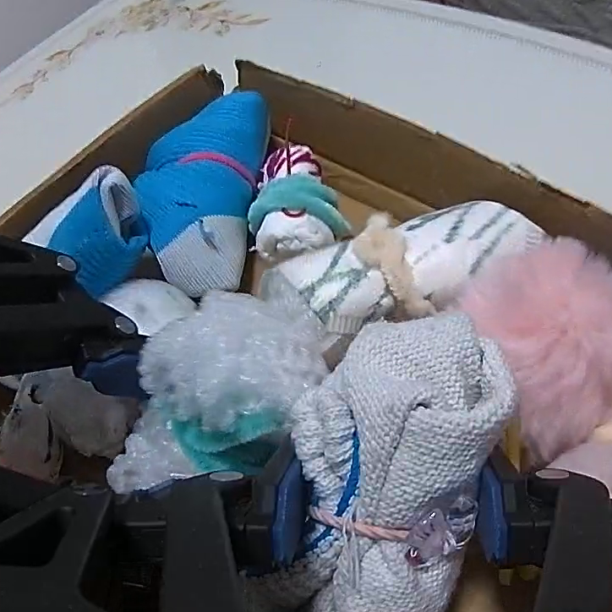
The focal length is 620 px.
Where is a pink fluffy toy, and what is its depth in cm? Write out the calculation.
Position in the image: (578, 343)
Edges: (527, 251), (606, 419)
Size in pixels = √((606 − 527)² + (419 − 251)²) = 186 px
Actual size ≈ 4.8 cm
Distance = focal length × actual size / size in pixels = 620 × 4.8 / 186 = 16.0 cm
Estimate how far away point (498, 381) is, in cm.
11.2
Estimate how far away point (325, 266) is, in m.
0.182
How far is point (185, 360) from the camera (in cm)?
13.9
